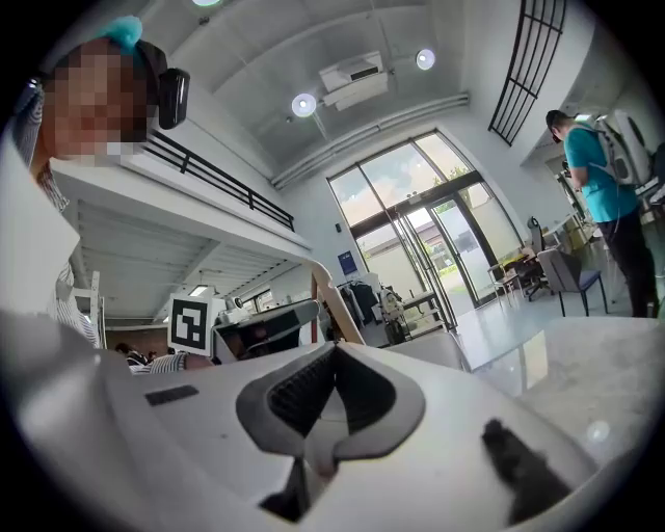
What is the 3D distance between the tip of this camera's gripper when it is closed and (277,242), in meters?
2.842

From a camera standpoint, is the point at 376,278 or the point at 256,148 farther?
the point at 256,148

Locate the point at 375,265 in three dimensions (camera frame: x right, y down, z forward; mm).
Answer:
(908, 25, 3536)

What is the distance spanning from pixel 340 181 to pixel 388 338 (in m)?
4.190

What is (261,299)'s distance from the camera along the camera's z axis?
14.693 feet

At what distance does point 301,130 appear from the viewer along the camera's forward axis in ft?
12.066

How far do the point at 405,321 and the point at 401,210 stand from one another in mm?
2296

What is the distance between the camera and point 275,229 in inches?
103.39

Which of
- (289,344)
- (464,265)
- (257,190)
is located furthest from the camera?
(257,190)

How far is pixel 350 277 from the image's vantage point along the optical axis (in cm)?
335.4

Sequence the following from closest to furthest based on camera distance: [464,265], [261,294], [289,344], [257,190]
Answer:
[289,344] → [464,265] → [257,190] → [261,294]

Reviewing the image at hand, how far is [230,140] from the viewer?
100.31 inches

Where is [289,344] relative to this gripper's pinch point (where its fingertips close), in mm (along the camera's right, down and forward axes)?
(-61, 64, 103)

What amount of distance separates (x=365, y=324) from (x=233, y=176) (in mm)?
4020

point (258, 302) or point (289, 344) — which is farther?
point (258, 302)

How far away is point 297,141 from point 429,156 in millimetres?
3847

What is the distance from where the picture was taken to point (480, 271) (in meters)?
2.680

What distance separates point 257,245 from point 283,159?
374.7cm

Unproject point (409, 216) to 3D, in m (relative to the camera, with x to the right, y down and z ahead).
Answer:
(1.737, -1.126, 3.410)

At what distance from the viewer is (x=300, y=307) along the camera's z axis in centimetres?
19.2

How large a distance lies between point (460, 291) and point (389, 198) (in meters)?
2.727

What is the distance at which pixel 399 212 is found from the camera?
118.81 inches

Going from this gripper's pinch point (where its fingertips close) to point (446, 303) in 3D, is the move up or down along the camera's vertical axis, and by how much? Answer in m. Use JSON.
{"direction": "down", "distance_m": 0.640}

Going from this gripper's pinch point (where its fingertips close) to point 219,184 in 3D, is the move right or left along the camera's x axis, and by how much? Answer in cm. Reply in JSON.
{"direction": "left", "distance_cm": 196.1}

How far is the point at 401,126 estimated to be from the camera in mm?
3396

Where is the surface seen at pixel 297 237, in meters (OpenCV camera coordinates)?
(-0.831, -0.584, 3.304)

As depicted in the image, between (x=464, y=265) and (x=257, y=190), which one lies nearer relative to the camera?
(x=464, y=265)
